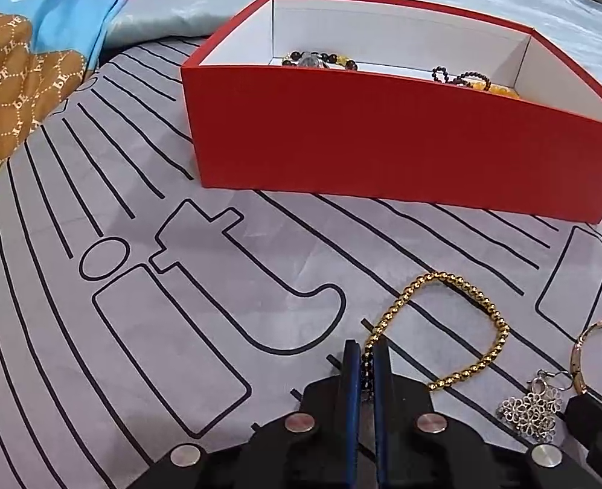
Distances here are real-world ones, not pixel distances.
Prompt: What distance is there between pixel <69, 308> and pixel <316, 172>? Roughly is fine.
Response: 13 cm

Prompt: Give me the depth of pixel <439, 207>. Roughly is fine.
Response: 17 cm

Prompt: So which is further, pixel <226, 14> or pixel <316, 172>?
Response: pixel <226, 14>

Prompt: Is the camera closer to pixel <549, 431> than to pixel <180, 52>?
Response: yes

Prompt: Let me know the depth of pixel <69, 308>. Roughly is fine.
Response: 14 cm

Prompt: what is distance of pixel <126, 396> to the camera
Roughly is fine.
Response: 12 cm

